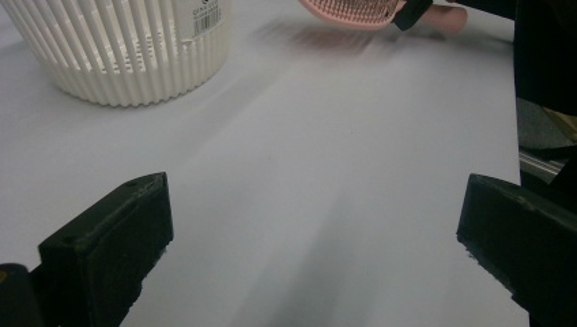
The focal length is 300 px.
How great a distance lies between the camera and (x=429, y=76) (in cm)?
31.2

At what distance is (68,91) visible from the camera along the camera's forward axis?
0.21 metres

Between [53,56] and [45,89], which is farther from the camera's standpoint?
[45,89]

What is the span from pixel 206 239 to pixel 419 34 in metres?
0.37

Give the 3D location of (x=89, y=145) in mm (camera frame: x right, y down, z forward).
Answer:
(-132, -12, 194)

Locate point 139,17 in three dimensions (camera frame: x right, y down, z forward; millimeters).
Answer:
(-86, -85, 169)

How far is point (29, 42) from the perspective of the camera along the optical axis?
18.7cm

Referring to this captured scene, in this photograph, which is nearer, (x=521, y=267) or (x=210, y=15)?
(x=521, y=267)

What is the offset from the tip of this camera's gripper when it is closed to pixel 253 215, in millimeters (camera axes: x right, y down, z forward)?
(-30, 24, 64)

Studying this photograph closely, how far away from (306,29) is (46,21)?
250 mm

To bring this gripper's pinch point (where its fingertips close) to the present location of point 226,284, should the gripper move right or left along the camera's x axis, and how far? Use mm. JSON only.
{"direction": "left", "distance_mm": 41}

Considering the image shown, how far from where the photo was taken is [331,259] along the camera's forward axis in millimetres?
166

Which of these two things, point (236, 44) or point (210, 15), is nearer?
point (210, 15)

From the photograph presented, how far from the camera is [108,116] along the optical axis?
211mm

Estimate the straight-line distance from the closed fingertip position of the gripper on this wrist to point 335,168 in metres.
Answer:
0.10

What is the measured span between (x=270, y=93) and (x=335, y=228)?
0.13m

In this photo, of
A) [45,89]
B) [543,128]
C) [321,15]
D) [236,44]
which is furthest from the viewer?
[543,128]

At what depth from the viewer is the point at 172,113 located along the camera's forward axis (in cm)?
22.3

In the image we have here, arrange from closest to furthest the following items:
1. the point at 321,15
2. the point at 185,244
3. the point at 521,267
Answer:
the point at 521,267 < the point at 185,244 < the point at 321,15

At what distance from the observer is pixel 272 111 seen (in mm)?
241

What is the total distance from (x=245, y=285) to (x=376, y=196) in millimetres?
102

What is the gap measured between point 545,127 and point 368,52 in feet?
5.28

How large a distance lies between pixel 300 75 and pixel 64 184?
203 millimetres

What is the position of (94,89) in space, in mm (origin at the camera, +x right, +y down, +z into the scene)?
(-133, -51, 200)

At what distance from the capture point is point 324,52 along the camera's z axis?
0.31 meters

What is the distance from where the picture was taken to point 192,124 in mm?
219

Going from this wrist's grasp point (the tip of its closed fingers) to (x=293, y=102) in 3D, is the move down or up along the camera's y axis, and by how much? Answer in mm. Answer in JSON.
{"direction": "up", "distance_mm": 59}
